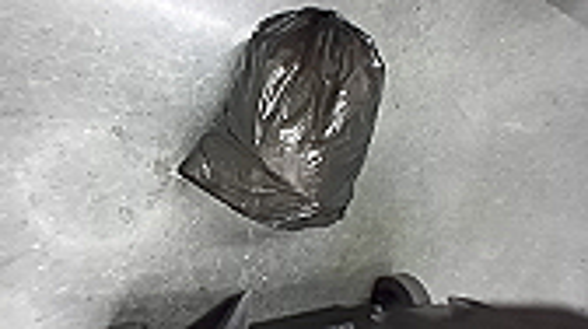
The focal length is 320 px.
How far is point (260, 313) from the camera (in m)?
0.679
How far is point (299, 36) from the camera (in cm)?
45.9
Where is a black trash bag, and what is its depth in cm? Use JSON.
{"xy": [306, 113], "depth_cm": 42.1}
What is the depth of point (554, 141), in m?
1.115
